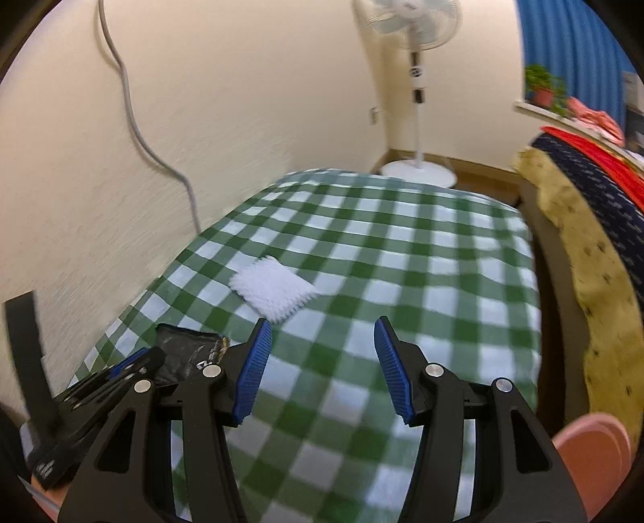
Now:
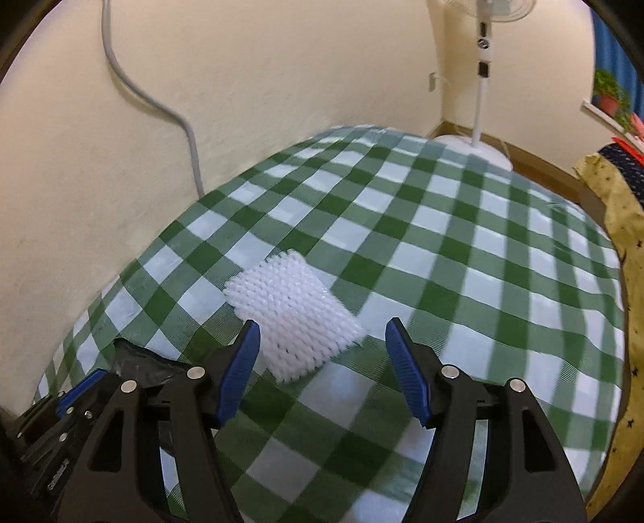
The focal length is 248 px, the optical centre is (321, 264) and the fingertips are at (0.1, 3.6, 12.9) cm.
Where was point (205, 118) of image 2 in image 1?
[198, 176]
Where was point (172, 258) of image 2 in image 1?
[188, 272]
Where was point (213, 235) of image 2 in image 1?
[215, 256]
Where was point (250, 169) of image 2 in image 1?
[232, 211]
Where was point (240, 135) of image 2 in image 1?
[222, 187]
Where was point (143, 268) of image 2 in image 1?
[167, 280]
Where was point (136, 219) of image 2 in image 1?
[153, 250]
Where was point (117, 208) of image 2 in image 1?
[138, 242]
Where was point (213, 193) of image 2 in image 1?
[209, 230]
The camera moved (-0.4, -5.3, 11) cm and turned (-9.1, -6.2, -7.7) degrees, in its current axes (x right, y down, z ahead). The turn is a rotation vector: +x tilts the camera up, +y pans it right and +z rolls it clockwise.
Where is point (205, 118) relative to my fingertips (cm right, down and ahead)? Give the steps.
In image 1: (198, 176)
Lens distortion: too large to triangulate
Depth by eye ~ 21.7 cm
Right of the camera ~ -12.9 cm
Down from the camera ~ -16.1 cm
From the fingertips = (right, down, depth) - fingertips = (-12.9, -16.1, 21.7) - (0.1, 3.6, 12.9) = (-13.0, -19.7, 8.8) cm
Between the fingers? no
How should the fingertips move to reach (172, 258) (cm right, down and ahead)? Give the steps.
In image 1: (188, 272)
Lens distortion: significant, but it mostly cancels in the depth
Without the rotation = (188, 272) rotated by (9.1, 6.2, 7.7) degrees = (222, 218)
Disparity in x = 222 - 172 = 50 px
Pixels from centre = 222 - 321 = -99 px
Depth = (focal length * move right - pixels from centre * move ahead) / disparity = (248 * (-0.4) - (-99) * 11) / 50 = (-99.2 - (-1089)) / 50 = 989.8 / 50 = 19.8 cm
Right of the camera ~ -13.7 cm
Down from the camera ~ -0.5 cm
From the fingertips = (right, down, depth) - fingertips = (-13.7, -0.5, 19.8) - (0.1, 3.6, 12.9) = (-13.8, -4.1, 6.9) cm
Between the fingers? no
